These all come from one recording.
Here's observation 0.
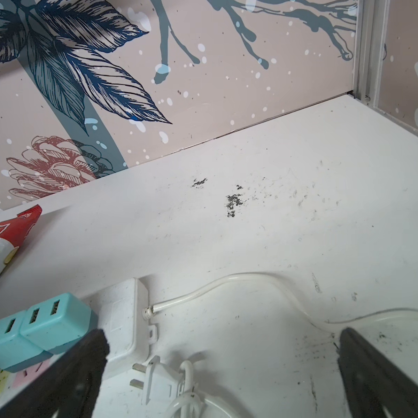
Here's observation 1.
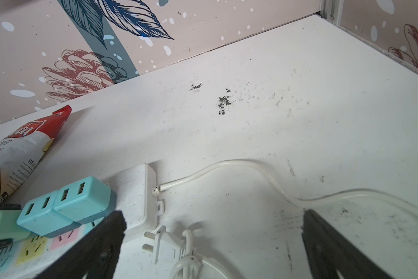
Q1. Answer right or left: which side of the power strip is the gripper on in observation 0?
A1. right

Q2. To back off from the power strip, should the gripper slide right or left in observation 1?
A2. right

